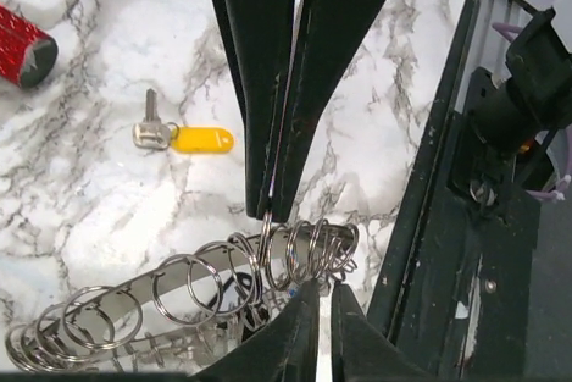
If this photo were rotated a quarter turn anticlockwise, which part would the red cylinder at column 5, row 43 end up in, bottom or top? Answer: bottom
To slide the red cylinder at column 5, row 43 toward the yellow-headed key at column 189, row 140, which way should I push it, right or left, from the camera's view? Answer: right
